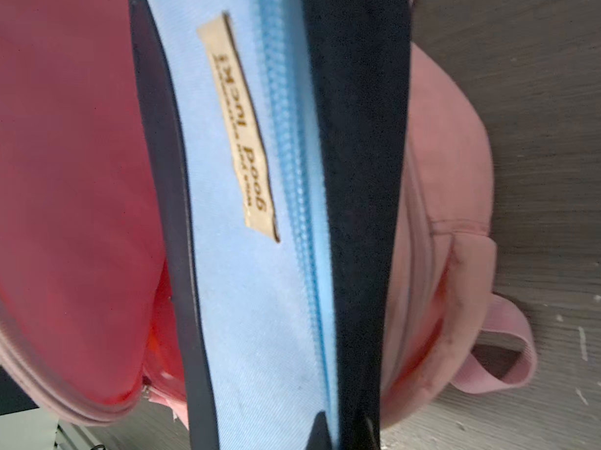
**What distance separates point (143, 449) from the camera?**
18.0 inches

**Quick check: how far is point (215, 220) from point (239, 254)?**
0.7 inches

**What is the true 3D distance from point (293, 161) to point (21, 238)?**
7.6 inches

